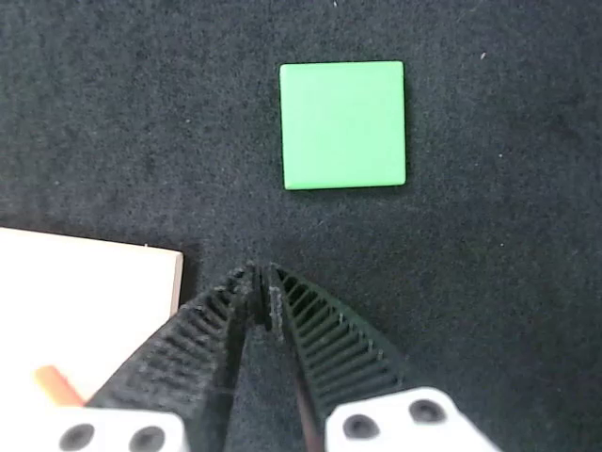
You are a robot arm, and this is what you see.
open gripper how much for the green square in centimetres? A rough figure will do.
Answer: 4 centimeters
